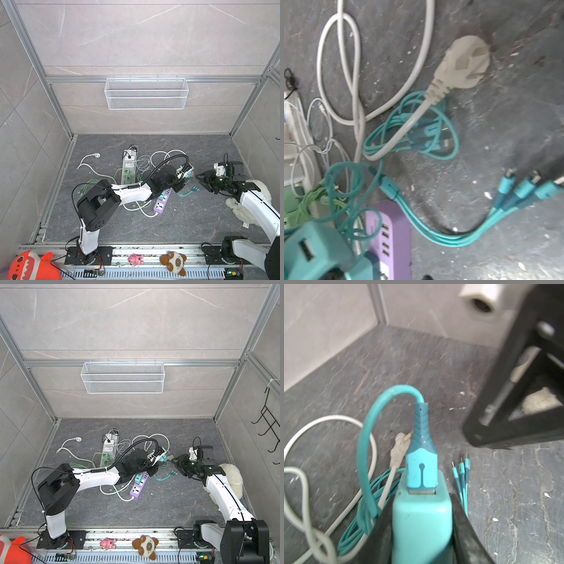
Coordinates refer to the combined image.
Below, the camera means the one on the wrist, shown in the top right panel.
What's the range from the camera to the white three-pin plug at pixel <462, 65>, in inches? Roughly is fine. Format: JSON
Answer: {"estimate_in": 7}
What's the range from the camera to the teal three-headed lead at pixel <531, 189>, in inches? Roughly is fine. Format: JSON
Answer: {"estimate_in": 7}
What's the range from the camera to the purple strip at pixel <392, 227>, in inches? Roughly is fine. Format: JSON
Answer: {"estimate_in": 10}
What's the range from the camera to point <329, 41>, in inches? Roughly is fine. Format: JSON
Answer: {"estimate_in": 13}
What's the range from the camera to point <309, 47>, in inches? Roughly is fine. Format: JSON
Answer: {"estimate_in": 15}
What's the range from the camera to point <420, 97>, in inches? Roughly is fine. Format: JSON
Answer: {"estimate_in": 9}
